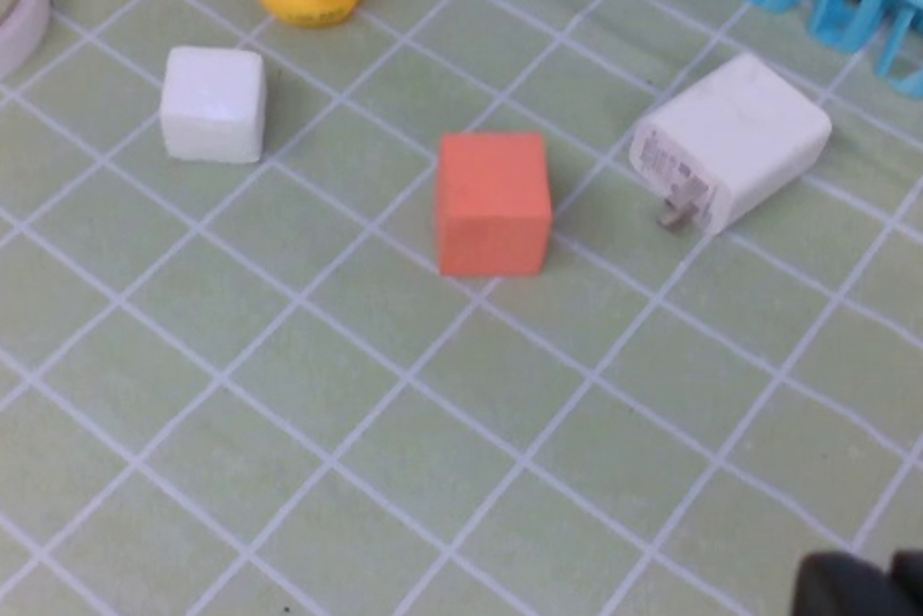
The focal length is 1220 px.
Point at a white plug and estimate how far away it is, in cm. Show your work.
Position in the image: (731, 138)
Endpoints: (654, 191), (804, 95)
Size in pixels = √((804 - 654)² + (191 - 95)²) = 178 px
Actual size ≈ 6.4 cm
Distance = focal length × actual size / size in pixels = 1220 × 6.4 / 178 = 43.9 cm
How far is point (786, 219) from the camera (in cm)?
46.7
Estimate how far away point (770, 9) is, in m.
0.524
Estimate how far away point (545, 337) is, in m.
0.438
